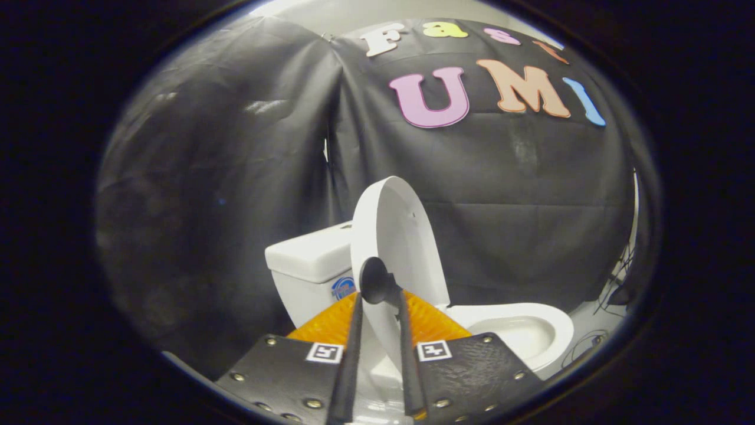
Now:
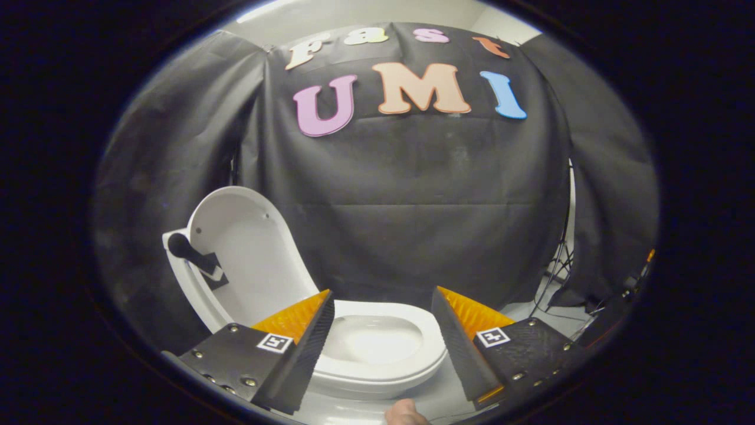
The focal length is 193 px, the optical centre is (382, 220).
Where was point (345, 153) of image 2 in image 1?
[467, 148]
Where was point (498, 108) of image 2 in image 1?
[587, 115]
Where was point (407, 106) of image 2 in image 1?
[522, 106]
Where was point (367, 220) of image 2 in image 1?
[492, 220]
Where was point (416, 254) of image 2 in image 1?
[532, 255]
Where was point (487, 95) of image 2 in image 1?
[576, 102]
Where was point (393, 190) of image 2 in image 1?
[518, 190]
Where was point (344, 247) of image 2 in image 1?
[464, 249]
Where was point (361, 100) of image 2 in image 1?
[473, 94]
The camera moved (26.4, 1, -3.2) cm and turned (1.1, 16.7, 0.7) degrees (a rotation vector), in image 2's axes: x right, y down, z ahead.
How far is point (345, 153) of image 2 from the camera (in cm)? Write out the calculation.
Match in image 1: (467, 148)
Lens distortion: too large to triangulate
Estimated depth ≈ 72.0 cm
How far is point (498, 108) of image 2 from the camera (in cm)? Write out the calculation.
Match in image 1: (587, 115)
Lens distortion: too large to triangulate
Estimated depth ≈ 57.7 cm
